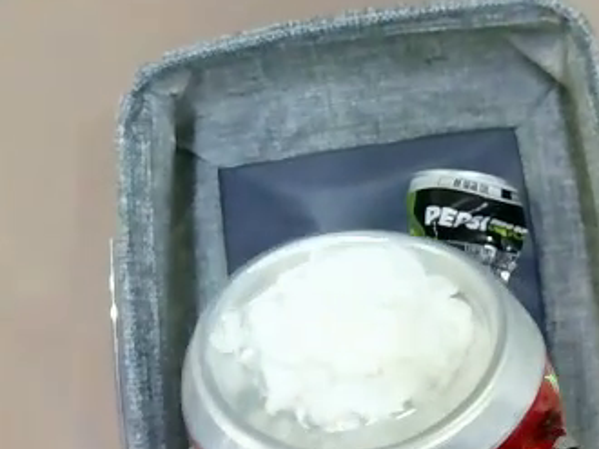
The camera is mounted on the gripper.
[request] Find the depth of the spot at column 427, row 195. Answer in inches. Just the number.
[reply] 11
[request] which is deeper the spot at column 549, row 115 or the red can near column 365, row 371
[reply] spot at column 549, row 115
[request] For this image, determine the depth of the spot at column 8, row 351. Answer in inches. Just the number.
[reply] 15
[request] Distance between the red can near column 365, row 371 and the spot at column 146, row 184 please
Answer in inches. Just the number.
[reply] 9
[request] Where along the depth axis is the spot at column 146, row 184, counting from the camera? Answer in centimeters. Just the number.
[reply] 30
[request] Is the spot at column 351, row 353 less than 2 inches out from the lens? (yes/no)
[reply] No.
